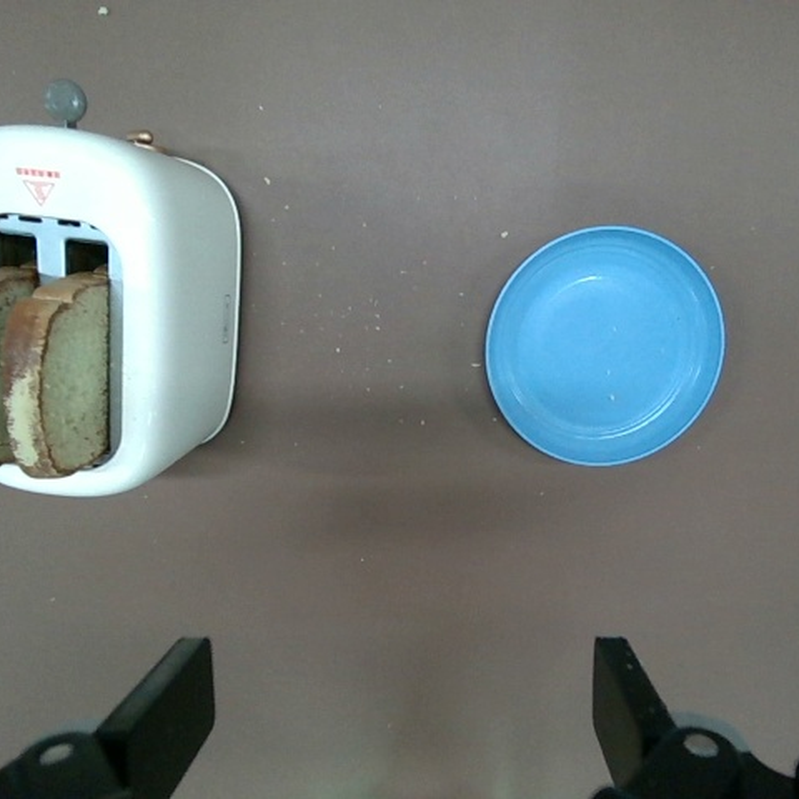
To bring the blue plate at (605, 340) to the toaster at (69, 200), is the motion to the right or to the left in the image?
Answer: left
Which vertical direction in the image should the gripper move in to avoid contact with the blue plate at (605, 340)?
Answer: down
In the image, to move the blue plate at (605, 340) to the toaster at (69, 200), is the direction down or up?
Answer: up
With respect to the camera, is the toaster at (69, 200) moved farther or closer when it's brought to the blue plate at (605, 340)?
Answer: farther
